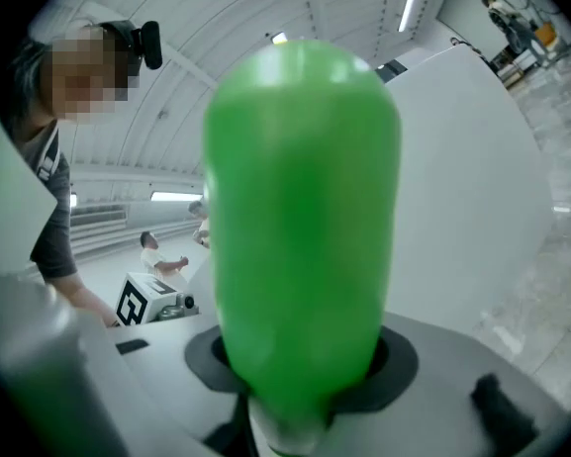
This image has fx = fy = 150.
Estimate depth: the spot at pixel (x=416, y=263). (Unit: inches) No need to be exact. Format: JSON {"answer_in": 8}
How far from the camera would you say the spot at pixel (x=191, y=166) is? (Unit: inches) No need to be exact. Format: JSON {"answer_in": 107}
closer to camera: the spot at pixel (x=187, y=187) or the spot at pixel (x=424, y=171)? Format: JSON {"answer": "spot at pixel (x=424, y=171)"}
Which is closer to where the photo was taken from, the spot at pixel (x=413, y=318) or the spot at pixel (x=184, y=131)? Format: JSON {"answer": "spot at pixel (x=413, y=318)"}
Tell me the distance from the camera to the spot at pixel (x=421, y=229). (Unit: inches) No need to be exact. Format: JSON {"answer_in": 8}
